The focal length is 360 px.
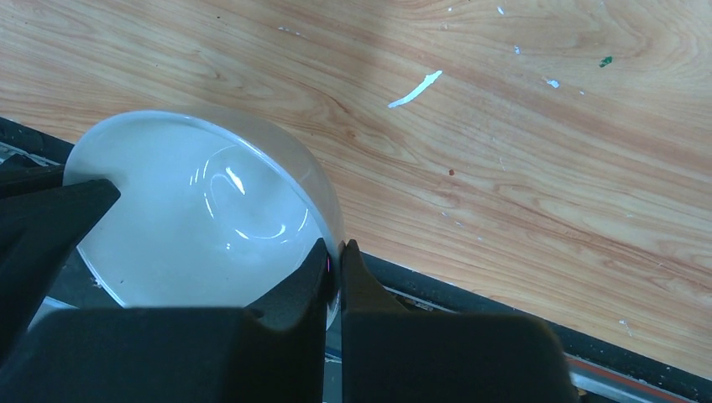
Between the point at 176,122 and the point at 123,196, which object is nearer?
the point at 176,122

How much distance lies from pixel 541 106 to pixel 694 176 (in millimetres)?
91

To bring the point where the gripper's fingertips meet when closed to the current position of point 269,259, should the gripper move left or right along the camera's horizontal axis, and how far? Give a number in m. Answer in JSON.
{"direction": "left", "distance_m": 0.037}

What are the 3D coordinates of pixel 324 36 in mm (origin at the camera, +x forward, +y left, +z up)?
(198, 15, 90)

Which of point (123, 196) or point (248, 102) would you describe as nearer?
point (123, 196)

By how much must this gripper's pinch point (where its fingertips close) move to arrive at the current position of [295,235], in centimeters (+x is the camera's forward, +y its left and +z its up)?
(3.4, 2.3, 0.1)

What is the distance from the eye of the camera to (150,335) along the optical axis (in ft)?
0.105

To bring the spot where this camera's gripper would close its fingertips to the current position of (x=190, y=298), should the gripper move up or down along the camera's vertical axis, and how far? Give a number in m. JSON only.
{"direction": "down", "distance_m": 0.028}

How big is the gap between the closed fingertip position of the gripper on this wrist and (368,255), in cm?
10.2

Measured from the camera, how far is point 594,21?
0.174 meters

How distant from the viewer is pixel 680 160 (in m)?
0.191

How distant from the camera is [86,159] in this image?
0.133 m

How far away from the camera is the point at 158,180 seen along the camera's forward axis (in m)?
0.163

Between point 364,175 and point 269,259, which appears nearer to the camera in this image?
point 269,259

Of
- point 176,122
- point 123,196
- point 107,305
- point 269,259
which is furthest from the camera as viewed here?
point 107,305

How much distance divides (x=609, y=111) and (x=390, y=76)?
0.117m

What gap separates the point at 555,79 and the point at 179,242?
0.208m

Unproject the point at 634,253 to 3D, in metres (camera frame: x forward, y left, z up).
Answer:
(0.215, -0.169, -0.032)

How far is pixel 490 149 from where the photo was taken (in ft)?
0.674

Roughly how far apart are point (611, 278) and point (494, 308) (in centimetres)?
7.3

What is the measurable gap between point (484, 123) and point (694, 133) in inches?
4.13

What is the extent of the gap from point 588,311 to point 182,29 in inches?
12.11

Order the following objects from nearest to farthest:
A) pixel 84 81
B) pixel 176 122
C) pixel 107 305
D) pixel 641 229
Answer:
1. pixel 176 122
2. pixel 641 229
3. pixel 84 81
4. pixel 107 305

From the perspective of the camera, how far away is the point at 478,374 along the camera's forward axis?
0.030 m

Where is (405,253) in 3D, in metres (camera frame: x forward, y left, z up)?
(0.241, -0.035, -0.036)

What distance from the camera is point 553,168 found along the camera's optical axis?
204 mm

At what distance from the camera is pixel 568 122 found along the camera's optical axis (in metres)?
0.193
